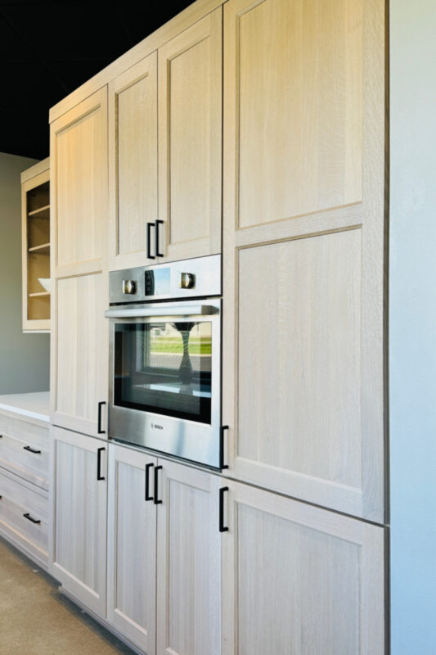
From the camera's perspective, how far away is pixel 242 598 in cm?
149

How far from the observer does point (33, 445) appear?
2748 millimetres

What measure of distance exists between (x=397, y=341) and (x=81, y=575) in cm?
181

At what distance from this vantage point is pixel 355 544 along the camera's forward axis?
3.97 ft

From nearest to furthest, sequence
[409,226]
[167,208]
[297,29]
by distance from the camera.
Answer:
[409,226]
[297,29]
[167,208]

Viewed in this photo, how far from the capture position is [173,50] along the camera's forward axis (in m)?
1.75

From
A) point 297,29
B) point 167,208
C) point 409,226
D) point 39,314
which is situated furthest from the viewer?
point 39,314

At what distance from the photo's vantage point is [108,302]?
2.09 metres

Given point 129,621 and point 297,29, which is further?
point 129,621

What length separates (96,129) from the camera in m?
2.14

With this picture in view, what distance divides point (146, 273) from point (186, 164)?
1.34 ft

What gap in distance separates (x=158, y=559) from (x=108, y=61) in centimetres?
244

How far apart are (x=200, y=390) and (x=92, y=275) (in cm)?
81

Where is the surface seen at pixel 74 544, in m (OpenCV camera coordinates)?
(-0.63, 0.94, 2.29)

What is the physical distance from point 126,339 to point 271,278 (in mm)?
796

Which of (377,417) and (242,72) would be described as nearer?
(377,417)

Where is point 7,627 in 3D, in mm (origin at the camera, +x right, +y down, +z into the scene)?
(-911, 1299, 2268)

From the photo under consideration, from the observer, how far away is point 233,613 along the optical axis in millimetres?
1512

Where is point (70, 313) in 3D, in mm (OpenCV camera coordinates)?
(-653, -60, 2322)

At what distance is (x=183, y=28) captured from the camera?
5.57 feet

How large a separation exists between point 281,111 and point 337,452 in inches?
35.0

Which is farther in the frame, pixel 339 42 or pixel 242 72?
pixel 242 72

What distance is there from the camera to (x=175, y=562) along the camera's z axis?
1.74 metres
